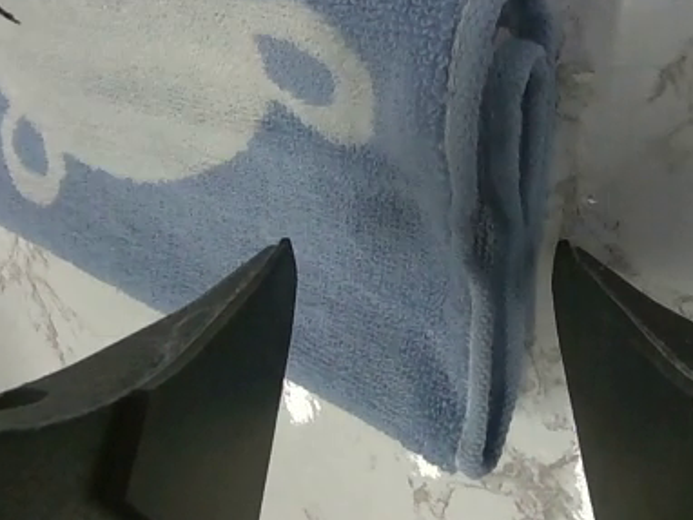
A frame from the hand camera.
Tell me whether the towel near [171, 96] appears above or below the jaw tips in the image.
above
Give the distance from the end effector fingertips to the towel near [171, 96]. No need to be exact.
7 centimetres
